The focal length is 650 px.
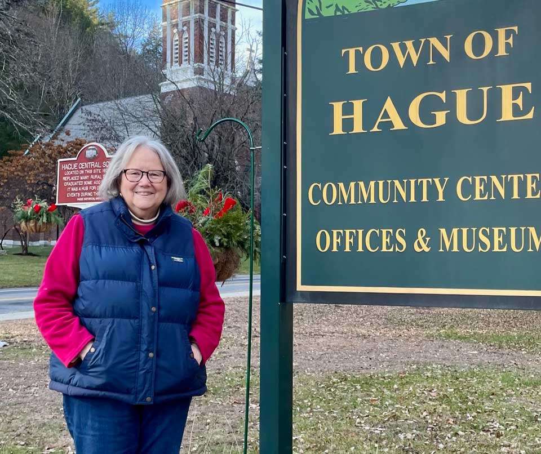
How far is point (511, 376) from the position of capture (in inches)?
293

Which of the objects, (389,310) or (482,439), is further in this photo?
(389,310)

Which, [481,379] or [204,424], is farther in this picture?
[481,379]

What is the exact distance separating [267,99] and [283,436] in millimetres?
1433

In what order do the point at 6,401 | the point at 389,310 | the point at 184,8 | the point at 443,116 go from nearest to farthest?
the point at 443,116 < the point at 6,401 < the point at 389,310 < the point at 184,8

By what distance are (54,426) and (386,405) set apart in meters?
2.95

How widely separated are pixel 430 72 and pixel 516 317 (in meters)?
12.0

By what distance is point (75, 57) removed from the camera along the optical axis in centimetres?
3809

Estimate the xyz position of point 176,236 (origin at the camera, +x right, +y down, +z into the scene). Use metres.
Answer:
(-0.35, 0.04, 2.44)

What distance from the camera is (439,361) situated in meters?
8.52

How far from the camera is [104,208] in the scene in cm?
240

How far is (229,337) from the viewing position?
10.6 metres

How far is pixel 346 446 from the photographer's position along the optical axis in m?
4.79

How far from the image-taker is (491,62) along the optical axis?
2484mm

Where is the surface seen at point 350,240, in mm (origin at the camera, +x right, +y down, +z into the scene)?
(323, 56, 2631)

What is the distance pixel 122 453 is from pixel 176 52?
3364 centimetres

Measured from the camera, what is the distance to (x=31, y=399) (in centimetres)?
632

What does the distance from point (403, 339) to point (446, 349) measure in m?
1.17

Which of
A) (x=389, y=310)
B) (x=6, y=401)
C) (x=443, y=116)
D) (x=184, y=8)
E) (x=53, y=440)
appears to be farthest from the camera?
(x=184, y=8)

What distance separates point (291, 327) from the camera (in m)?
2.80

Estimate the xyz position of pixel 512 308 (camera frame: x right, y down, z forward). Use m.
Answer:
(0.88, 0.30, 2.37)

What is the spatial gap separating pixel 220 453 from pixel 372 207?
279 centimetres

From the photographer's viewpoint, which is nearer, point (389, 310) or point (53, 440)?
point (53, 440)
